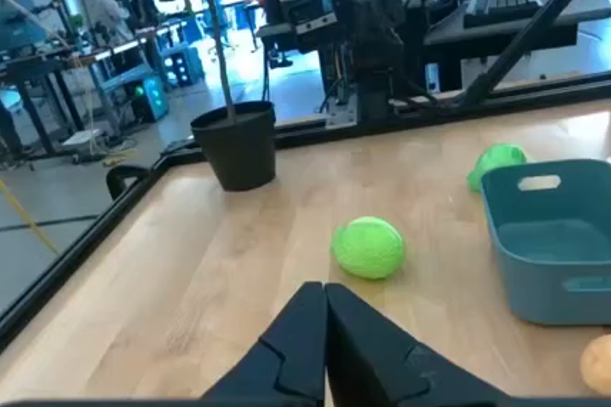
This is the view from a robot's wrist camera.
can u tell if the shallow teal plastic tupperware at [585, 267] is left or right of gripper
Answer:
Right.
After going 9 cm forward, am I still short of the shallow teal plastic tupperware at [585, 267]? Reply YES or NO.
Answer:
YES.
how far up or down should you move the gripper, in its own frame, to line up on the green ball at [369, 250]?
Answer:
9.7 cm down.
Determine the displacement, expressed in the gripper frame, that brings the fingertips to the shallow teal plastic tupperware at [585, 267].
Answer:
17.2 cm to the right, then 6.3 cm down, then 15.9 cm forward.
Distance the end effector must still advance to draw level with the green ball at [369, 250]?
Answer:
26.6 cm.
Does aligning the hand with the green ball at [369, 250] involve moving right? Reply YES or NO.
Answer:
YES.
